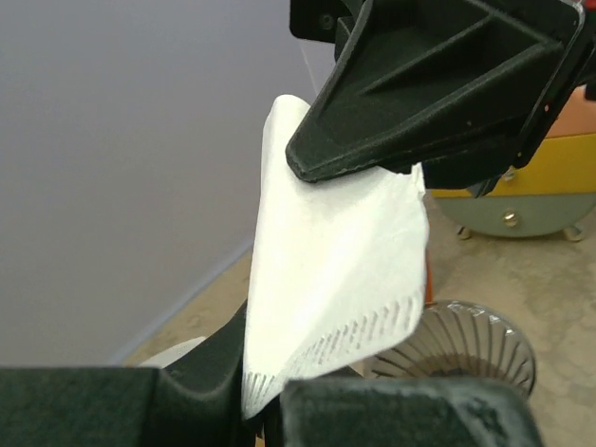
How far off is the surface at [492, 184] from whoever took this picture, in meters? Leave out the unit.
0.158
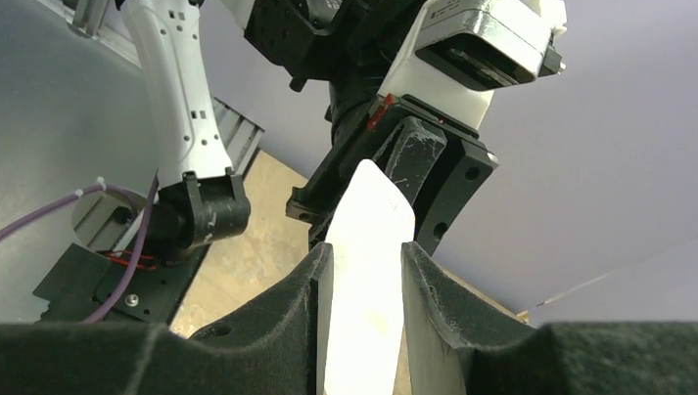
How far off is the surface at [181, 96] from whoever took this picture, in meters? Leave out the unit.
0.435
